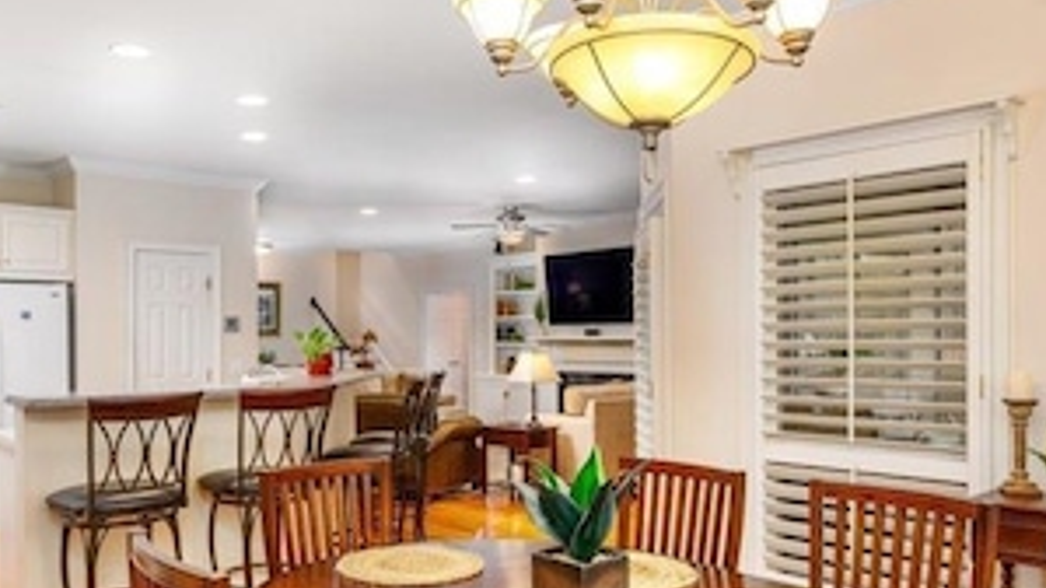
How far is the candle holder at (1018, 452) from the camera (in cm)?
288.1
